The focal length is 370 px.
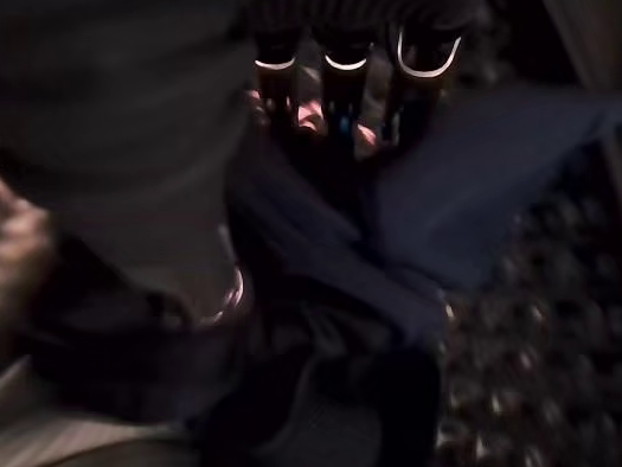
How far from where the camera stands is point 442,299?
0.16 meters

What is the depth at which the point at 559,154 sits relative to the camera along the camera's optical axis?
0.476 ft

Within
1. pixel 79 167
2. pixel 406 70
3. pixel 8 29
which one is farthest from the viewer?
pixel 406 70

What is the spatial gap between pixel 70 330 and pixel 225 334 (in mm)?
61

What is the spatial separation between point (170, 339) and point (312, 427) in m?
0.07

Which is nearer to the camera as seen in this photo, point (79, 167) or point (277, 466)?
point (79, 167)

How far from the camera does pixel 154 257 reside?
0.08m

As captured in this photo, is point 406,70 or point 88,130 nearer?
point 88,130

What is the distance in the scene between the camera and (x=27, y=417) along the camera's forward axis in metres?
0.16

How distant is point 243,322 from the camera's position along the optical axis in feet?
0.39

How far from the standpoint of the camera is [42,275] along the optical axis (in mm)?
178

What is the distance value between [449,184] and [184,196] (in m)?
0.10

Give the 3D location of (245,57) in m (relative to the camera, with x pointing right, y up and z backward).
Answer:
(-0.011, 0.029, -0.061)

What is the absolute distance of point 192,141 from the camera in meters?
0.06

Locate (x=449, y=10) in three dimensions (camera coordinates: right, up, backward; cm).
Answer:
(2.6, 4.2, -7.4)

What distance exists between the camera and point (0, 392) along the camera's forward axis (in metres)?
0.16

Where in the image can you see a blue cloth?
(463, 199)

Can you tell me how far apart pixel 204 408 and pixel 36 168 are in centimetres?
8.9
